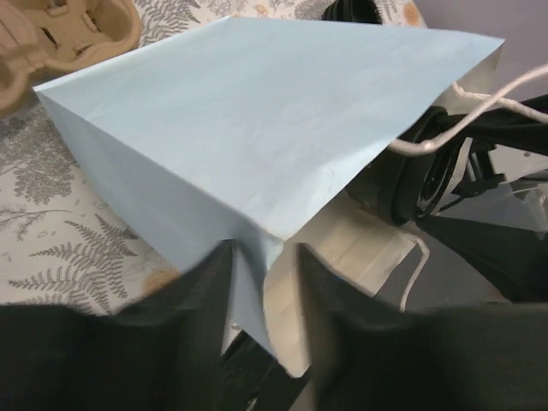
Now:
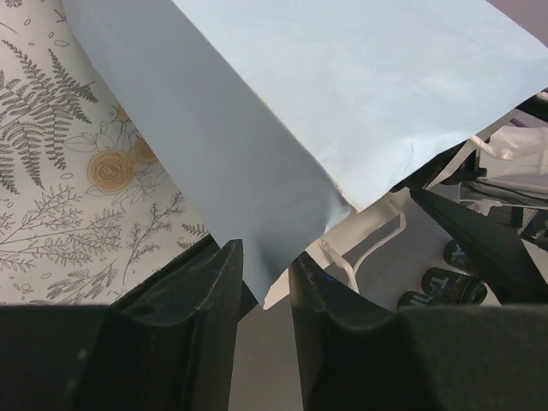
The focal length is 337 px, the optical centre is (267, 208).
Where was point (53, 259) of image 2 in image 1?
hidden
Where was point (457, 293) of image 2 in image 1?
hidden
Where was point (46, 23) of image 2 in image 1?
[90, 197]
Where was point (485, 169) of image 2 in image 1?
[502, 174]
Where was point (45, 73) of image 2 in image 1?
[97, 231]
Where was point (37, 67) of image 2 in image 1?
[90, 230]
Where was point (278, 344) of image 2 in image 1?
hidden
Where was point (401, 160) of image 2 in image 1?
moved
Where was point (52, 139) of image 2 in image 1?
[113, 278]
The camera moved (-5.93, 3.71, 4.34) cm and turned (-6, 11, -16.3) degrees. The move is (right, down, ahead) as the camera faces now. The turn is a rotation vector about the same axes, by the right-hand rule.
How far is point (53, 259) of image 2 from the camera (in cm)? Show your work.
Same point in image 1: hidden, so can't triangulate
Estimated depth: about 29.3 cm
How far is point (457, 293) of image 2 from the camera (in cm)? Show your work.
Same point in image 1: hidden, so can't triangulate
Estimated depth: about 66.1 cm
